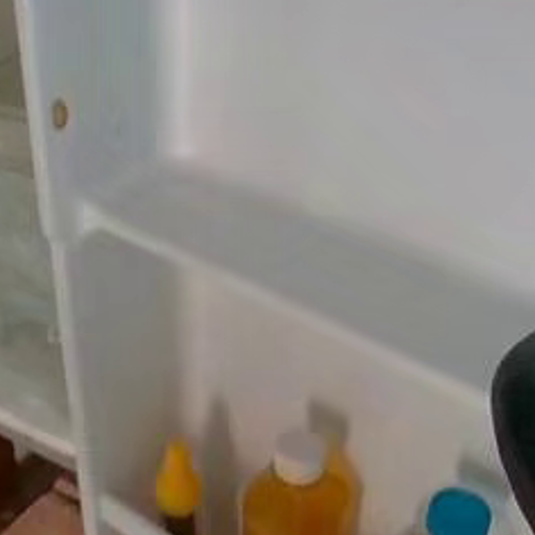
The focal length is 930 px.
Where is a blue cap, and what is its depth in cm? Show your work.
Pixel: (459, 520)
Opposite edges: (427, 519), (490, 519)
Apparent size = 490 - 427 = 63 px
Actual size ~ 2.9 cm
Depth = focal length * actual size / apparent size = 930 * 2.9 / 63 = 42.8 cm
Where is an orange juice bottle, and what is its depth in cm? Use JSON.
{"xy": [295, 524], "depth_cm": 52.6}
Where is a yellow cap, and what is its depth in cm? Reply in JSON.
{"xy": [177, 486], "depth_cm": 58.5}
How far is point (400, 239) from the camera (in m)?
0.420
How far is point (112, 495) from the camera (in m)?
0.607
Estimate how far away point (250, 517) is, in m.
0.545
